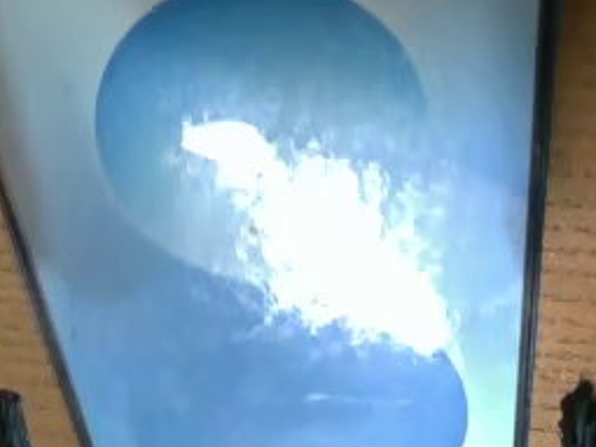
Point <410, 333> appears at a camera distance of 11.4 cm.
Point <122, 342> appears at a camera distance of 11.7 cm.
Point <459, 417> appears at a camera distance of 12.2 cm.
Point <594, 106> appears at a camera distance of 10.6 cm.
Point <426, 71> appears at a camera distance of 9.3 cm.
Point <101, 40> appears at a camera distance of 9.2 cm.
